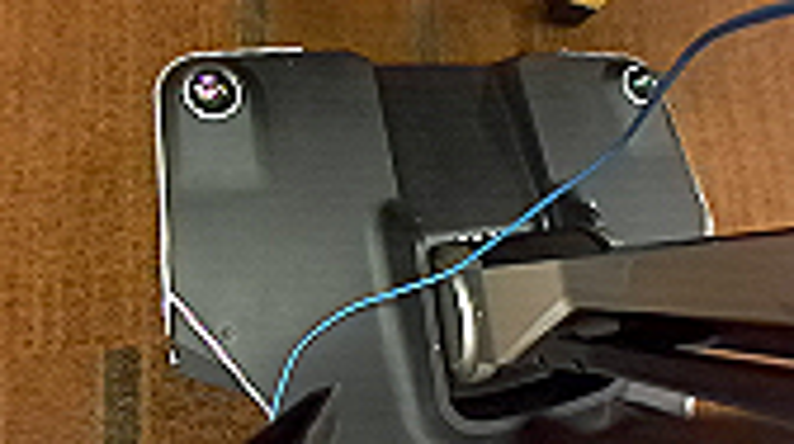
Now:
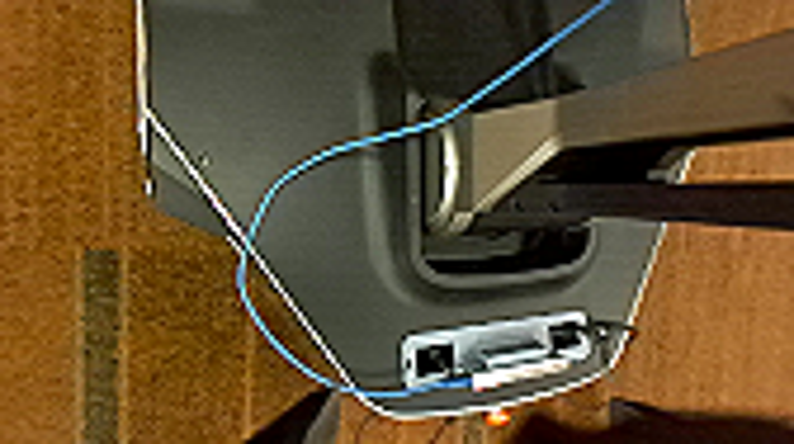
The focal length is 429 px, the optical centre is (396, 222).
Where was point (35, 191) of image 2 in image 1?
[60, 296]
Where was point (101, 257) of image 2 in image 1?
[122, 356]
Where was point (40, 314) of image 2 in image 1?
[62, 419]
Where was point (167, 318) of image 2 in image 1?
[187, 414]
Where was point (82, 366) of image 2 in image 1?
out of view
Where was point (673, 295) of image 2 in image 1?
hidden
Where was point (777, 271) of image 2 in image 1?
out of view
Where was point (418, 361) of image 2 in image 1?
out of view
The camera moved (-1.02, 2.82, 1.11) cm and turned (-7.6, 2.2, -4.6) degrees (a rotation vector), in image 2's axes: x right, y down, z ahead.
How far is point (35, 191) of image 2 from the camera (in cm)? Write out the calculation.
In image 1: (60, 296)
Lens distortion: small
Without the rotation = (60, 296) rotated by (7.6, -2.2, 4.6) degrees = (33, 212)
Disparity in y = 212 - 191 = 21 px
Pixels from centre = 212 - 222 = -10 px
Depth = (focal length × move down - pixels from centre × move ahead) / disparity = (429 × 2.82 - (-10) × 1.11) / 21 = (1209.78 - (-11.1)) / 21 = 1220.88 / 21 = 58.1 cm
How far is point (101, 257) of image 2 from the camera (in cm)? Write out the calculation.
In image 1: (122, 356)
Lens distortion: small
Without the rotation = (122, 356) rotated by (7.6, -2.2, 4.6) degrees = (99, 276)
Disparity in y = 276 - 257 = 19 px
Pixels from centre = 276 - 222 = 54 px
Depth = (focal length × move down - pixels from centre × move ahead) / disparity = (429 × 2.82 - 54 × 1.11) / 19 = (1209.78 - 59.94) / 19 = 1149.84 / 19 = 60.5 cm
